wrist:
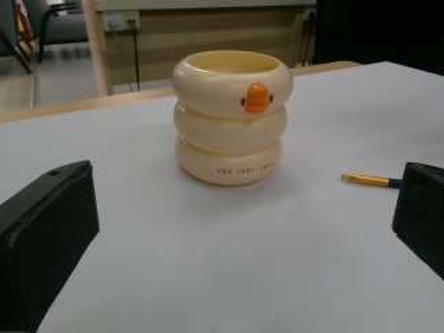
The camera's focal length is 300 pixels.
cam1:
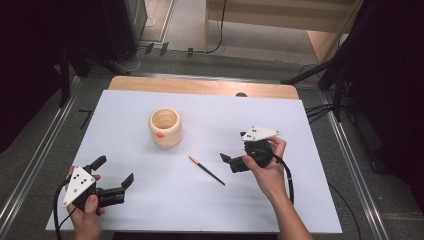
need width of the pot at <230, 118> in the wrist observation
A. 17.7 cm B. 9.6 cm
B
